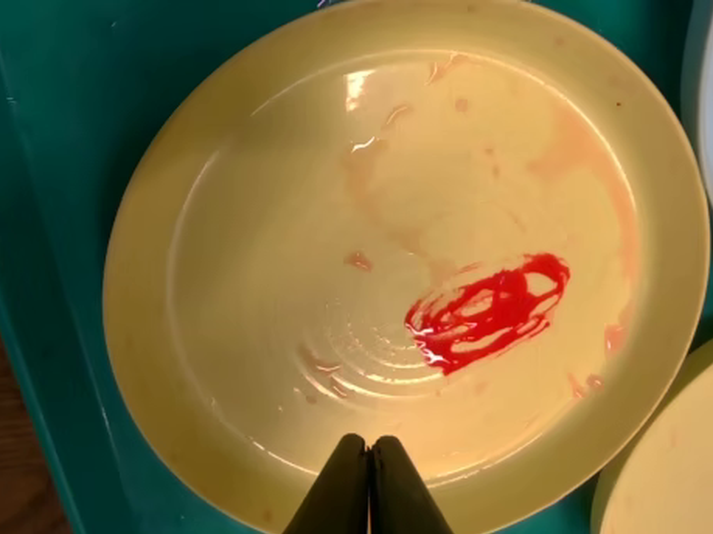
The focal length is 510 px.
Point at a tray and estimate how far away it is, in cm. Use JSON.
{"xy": [52, 79], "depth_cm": 13.6}
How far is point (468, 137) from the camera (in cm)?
15.3
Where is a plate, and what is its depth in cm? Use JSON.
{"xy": [407, 256], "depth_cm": 16.6}
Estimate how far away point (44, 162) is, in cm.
14.3
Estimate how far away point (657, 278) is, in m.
0.174
